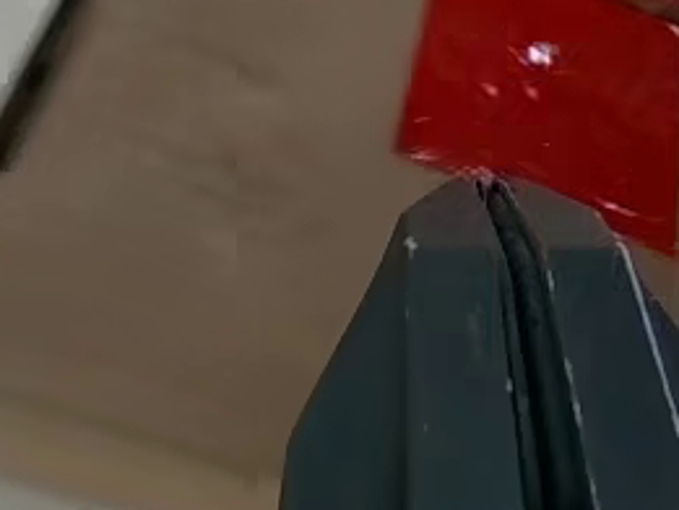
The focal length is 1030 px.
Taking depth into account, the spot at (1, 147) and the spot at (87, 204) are 1.3 cm apart.
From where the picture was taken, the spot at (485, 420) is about 6.2 cm away.
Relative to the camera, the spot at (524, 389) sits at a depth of 6.4 cm.
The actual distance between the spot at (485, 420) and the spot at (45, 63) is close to 9.1 cm.
